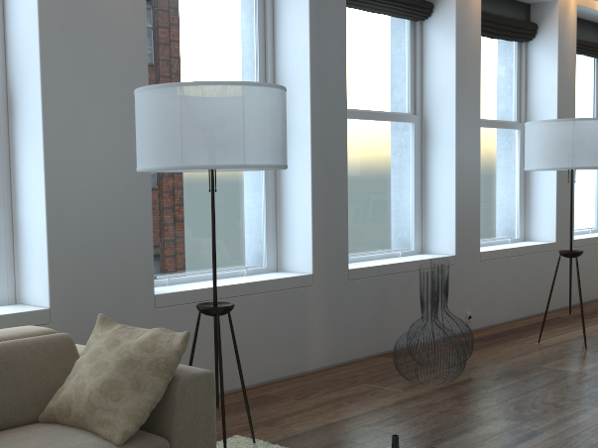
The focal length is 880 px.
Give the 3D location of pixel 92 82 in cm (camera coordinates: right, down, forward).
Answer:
(-109, -75, 463)

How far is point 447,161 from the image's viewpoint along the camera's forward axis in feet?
24.3

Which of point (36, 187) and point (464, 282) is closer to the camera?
point (36, 187)

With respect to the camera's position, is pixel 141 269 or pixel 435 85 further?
pixel 435 85

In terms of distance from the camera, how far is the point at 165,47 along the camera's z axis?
18.0ft

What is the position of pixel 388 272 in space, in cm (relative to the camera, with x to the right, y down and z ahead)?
(67, 36, 668)

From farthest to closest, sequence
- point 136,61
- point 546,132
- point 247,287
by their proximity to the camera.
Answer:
point 546,132, point 247,287, point 136,61

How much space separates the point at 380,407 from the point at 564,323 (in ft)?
11.5

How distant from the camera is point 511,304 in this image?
26.7 feet

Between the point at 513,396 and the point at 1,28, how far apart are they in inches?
141

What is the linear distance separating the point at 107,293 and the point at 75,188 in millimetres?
601

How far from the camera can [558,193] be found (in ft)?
28.9

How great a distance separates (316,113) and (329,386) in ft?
6.01

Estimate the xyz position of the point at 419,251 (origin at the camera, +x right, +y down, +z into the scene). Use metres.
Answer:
(1.03, 0.24, 7.58)

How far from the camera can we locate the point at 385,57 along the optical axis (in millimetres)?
7220

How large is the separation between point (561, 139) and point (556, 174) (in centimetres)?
223

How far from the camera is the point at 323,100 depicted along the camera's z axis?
6065 millimetres

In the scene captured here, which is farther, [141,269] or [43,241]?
[141,269]

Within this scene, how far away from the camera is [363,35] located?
700cm

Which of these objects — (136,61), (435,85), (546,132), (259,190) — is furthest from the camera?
(435,85)

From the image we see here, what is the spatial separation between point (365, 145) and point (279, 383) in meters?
2.19

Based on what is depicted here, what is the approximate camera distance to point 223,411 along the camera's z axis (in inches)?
155

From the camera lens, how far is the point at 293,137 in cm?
608
